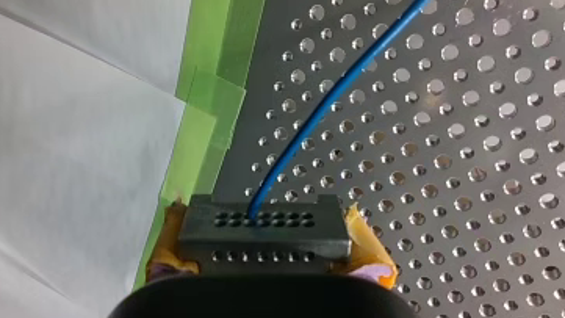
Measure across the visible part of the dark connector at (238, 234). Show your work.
Actual size ≈ 4.3 cm
Opposite edges: (177, 234), (348, 234)
Apparent size = 348 - 177 = 171 px
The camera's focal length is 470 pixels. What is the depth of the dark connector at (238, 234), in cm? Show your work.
Depth = focal length · actual size / apparent size = 470 · 4.3 / 171 = 11.8 cm
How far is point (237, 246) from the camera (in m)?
0.12
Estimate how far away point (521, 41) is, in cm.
25.0
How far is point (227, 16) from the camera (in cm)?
30.7
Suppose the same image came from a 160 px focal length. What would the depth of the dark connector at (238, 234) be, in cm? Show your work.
Depth = focal length · actual size / apparent size = 160 · 4.3 / 171 = 4.0 cm
